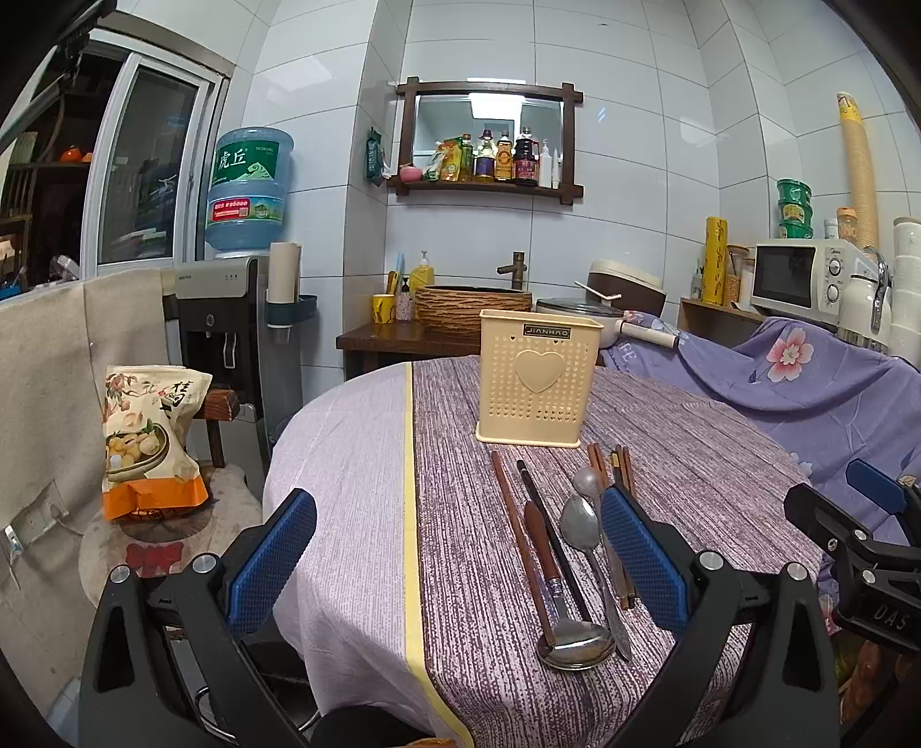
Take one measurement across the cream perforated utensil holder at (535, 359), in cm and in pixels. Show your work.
True size ≈ 13.2 cm
Opposite edges: (480, 375), (590, 382)
Size in the image = √((590 − 480)² + (382 − 375)²) = 110 px
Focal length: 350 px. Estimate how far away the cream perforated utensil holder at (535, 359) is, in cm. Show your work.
Depth = focal length × true size ÷ size in the image = 350 × 13.2 ÷ 110 = 42.0 cm
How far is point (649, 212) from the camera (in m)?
1.207
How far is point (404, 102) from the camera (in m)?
1.130
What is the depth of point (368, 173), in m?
1.016
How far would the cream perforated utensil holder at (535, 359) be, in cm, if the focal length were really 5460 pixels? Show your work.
Depth = focal length × true size ÷ size in the image = 5460 × 13.2 ÷ 110 = 655.2 cm
